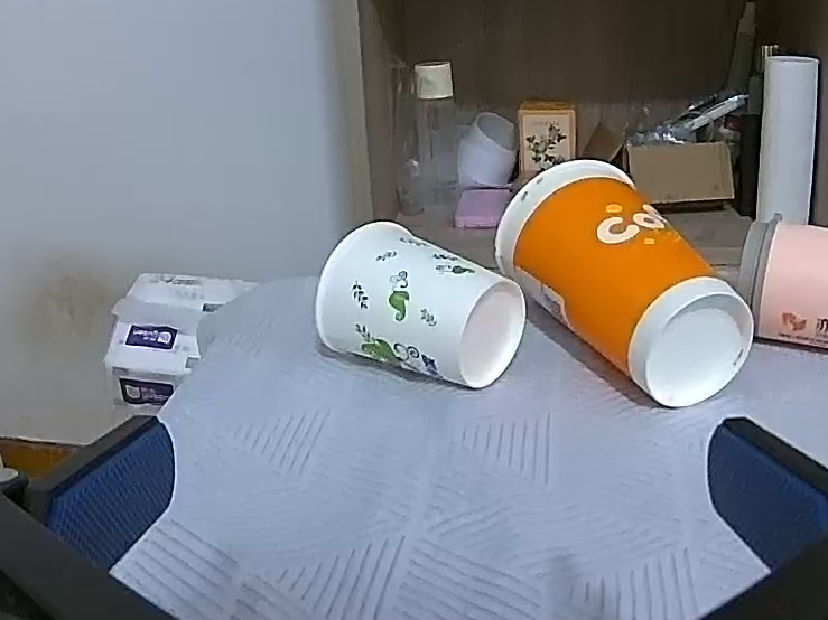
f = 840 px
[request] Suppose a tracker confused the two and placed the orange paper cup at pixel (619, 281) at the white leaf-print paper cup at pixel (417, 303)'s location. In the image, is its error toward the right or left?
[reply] Left.
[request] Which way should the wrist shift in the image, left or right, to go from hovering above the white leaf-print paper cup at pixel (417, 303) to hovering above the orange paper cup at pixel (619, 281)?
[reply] Right.
